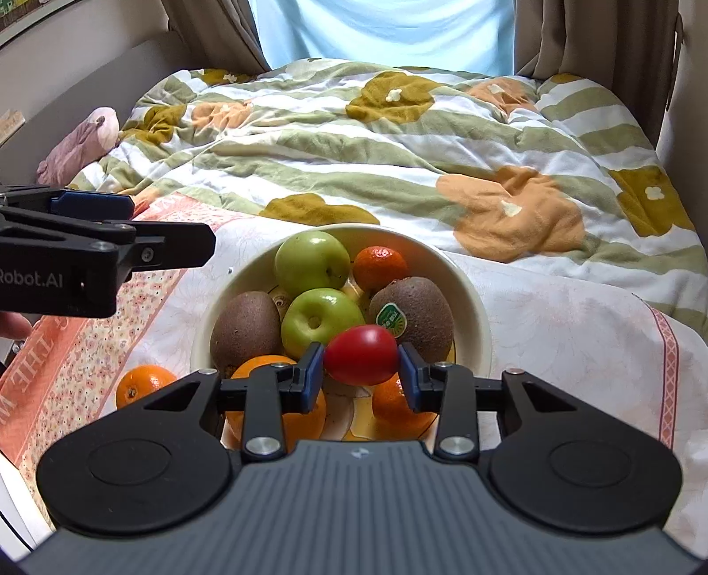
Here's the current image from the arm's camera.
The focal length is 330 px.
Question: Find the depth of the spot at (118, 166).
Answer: around 0.799m

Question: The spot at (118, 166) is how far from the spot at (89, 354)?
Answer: around 0.828m

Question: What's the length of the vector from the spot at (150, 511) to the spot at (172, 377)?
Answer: around 0.203m

